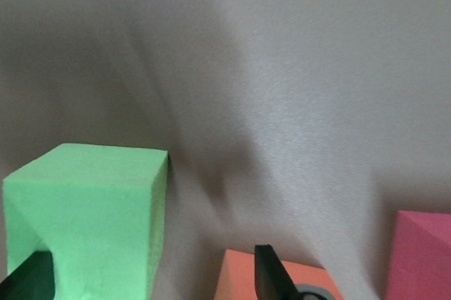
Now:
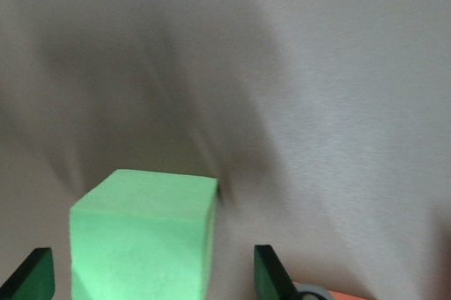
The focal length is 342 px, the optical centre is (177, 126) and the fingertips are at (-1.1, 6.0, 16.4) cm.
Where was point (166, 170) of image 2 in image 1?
[114, 144]
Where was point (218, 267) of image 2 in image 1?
[167, 241]
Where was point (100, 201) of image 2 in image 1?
[39, 171]
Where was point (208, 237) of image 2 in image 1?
[156, 208]
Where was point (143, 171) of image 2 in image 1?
[90, 144]
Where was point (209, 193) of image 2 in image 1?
[158, 163]
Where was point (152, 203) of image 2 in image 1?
[95, 169]
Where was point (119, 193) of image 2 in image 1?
[61, 164]
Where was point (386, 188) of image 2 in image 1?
[331, 155]
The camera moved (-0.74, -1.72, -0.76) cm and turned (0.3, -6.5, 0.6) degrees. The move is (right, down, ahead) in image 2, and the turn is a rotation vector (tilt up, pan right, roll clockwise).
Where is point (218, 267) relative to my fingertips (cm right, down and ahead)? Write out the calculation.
Match in image 1: (167, 241)
Lens distortion: small
With the camera's turn undone = (167, 241) rotated by (-0.3, 6.5, -0.6) degrees = (207, 243)
Disparity in y = 243 − 267 = -24 px
Pixels from centre = 243 − 126 = 117 px
Depth = (focal length × move down − pixels from centre × move ahead) / disparity = (342 × (-1.72) − 117 × (-0.76)) / (-24) = (-588.24 − (-88.92)) / (-24) = -499.32 / (-24) = 20.8 cm
Right of the camera = (x − centre x) × depth / focal length = (218 − 177) × 20.8 / 342 = 2.5 cm
Down from the camera = (y − centre y) × depth / focal length = (267 − 126) × 20.8 / 342 = 8.6 cm
Offset = (right, down, depth) − fingertips = (2.5, 8.6, 20.8) − (-1.1, 6.0, 16.4) = (3.6, 2.6, 4.4) cm
If I closed now, would that point be between the fingertips? no
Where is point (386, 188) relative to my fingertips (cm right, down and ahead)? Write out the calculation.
Match in image 1: (331, 155)
Lens distortion: small
With the camera's turn undone = (331, 155) rotated by (-0.3, 6.5, -0.6) degrees = (381, 157)
Disparity in y = 157 − 188 = -31 px
Pixels from centre = 157 − 126 = 31 px
Depth = (focal length × move down − pixels from centre × move ahead) / disparity = (342 × (-1.72) − 31 × (-0.76)) / (-31) = (-588.24 − (-23.56)) / (-31) = -564.68 / (-31) = 18.2 cm
Right of the camera = (x − centre x) × depth / focal length = (386 − 177) × 18.2 / 342 = 11.1 cm
Down from the camera = (y − centre y) × depth / focal length = (188 − 126) × 18.2 / 342 = 3.3 cm
Offset = (right, down, depth) − fingertips = (11.1, 3.3, 18.2) − (-1.1, 6.0, 16.4) = (12.2, -2.7, 1.8) cm
If I closed now, would that point be between the fingertips? no
